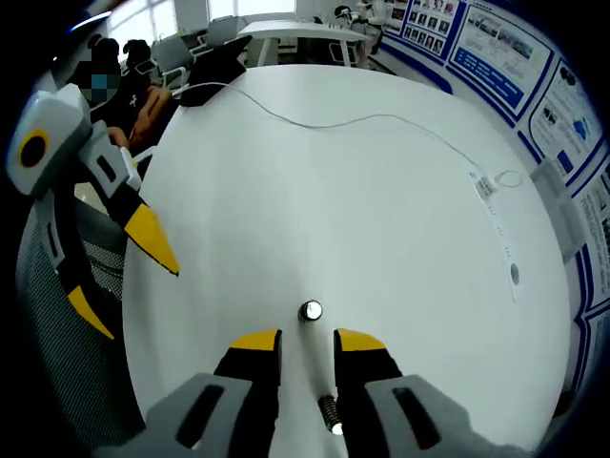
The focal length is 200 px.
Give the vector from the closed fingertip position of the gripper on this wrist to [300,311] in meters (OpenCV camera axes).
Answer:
(-0.011, 0.008, 0.052)

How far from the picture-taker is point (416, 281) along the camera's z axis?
198 millimetres

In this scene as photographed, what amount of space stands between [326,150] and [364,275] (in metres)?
0.179

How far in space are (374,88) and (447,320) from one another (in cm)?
52.5

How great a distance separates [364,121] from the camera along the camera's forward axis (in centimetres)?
31.3

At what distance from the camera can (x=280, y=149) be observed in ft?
0.865

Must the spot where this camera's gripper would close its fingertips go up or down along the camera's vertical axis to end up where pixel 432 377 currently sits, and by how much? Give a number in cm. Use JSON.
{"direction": "down", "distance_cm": 9.6}

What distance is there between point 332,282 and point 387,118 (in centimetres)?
33.7

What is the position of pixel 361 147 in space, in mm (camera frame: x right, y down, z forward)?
(81, -134, 279)

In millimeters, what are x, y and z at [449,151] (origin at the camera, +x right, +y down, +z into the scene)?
(291, -174, 314)

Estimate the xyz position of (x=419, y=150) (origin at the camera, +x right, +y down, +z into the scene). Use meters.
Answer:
(0.198, -0.152, 0.296)

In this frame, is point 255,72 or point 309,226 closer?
point 309,226

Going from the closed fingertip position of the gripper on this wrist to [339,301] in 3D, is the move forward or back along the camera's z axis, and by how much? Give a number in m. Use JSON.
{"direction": "forward", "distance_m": 0.060}

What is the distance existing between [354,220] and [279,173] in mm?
109

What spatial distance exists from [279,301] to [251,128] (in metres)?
0.263

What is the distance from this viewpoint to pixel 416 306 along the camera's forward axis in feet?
0.611

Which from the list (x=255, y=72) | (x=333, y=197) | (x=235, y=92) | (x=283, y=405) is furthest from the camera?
(x=255, y=72)

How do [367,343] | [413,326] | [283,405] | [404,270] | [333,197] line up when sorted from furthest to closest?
[333,197], [404,270], [413,326], [283,405], [367,343]

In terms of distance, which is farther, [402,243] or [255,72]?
[255,72]

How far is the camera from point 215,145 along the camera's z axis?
263 millimetres

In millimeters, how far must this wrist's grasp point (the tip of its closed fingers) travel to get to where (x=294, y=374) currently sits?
72

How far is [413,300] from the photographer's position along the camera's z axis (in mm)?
189

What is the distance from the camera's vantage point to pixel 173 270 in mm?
105

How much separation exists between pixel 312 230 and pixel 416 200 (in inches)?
5.98

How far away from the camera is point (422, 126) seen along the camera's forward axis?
33.9 cm

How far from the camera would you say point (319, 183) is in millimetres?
241

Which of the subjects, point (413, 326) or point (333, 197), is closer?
point (413, 326)
